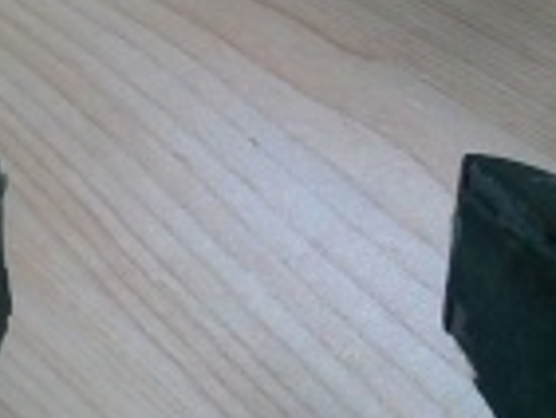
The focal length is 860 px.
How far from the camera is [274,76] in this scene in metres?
0.208

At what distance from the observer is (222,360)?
0.178 meters

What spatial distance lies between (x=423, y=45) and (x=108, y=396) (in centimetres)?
10.8

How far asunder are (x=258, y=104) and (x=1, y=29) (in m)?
0.080

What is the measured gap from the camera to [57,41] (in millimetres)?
225

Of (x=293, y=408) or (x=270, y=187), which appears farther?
(x=270, y=187)

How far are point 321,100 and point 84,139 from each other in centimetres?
5.9

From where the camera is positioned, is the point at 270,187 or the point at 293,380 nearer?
the point at 293,380

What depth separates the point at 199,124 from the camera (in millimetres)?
206

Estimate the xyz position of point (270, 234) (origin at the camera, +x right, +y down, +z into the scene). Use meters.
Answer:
(-0.002, 0.005, 0.189)

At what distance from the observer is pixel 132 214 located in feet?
0.646

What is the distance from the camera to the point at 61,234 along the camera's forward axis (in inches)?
7.77

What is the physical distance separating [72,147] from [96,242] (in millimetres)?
28

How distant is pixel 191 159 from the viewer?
0.201m

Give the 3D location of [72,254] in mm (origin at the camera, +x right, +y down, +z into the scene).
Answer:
(-48, 10, 194)

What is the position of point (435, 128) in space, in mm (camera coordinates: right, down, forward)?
(34, -18, 195)

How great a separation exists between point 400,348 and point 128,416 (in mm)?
56

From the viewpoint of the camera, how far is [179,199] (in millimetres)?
197

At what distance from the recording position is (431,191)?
0.188 m

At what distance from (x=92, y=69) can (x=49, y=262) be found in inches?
2.16
